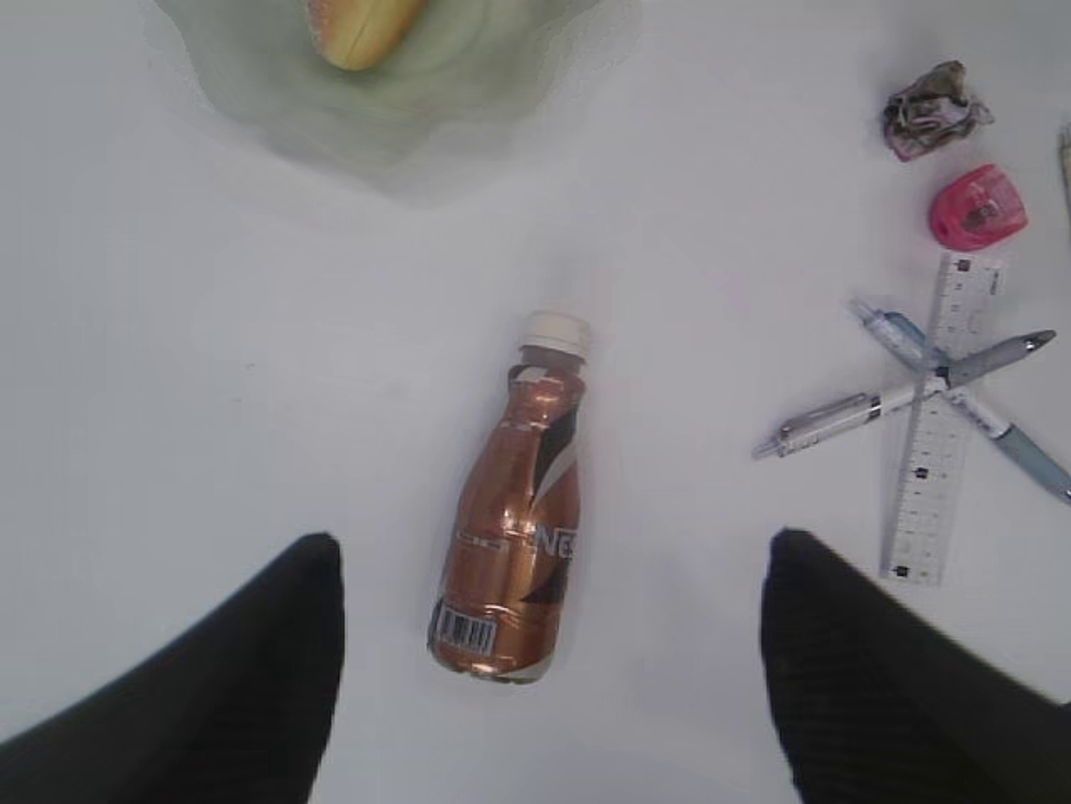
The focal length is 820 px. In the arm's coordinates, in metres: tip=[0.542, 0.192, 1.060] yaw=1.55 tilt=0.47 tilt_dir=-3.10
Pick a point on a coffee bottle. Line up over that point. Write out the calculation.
Coffee bottle: pixel (511, 543)
Spot straight below the gripper: (559, 499)
Offset right in the image ≈ -0.021 m
Offset up in the image ≈ -0.019 m
Image right, in the arm's axes = (cos(yaw), sin(yaw)) = (cos(1.55), sin(1.55)) = (0.021, 1.000)
Image up, in the arm's axes = (-sin(yaw), cos(yaw)) = (-1.000, 0.021)
Move = offset right · image right + offset up · image up = -0.021 · (0.021, 1.000) + (-0.019) · (-1.000, 0.021) = (0.019, -0.021) m
Goal = tip + move = (0.542, 0.192) + (0.019, -0.021) = (0.561, 0.171) m
Length of the move = √(0.019² + (-0.021)²) = 0.028 m
Lined up already (within 0.02 m)? 0.028 ≥ 0.02, so no
